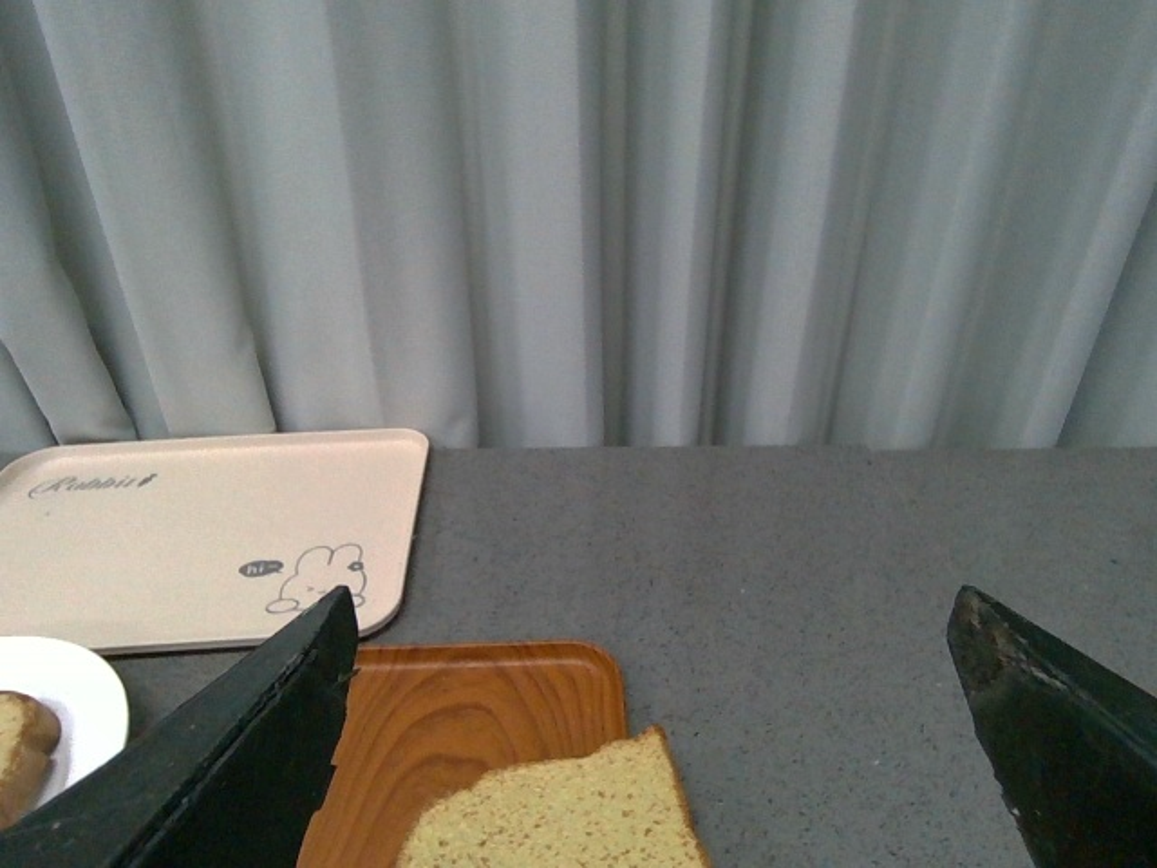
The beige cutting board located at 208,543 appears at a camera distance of 56.6 centimetres.
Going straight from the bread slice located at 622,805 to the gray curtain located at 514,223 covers 44.2 centimetres.
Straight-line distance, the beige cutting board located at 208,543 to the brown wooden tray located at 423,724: 26.4 centimetres.
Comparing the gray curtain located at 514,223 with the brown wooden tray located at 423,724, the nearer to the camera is the brown wooden tray.
